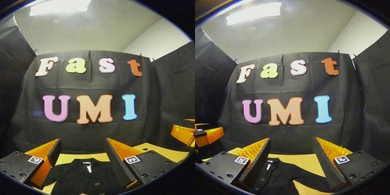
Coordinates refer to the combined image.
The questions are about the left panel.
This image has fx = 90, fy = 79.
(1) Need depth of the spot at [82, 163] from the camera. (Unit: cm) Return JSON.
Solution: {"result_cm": 39.4}
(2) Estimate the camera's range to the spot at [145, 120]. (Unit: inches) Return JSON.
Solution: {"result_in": 30.3}
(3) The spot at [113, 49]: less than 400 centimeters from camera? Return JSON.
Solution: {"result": true}
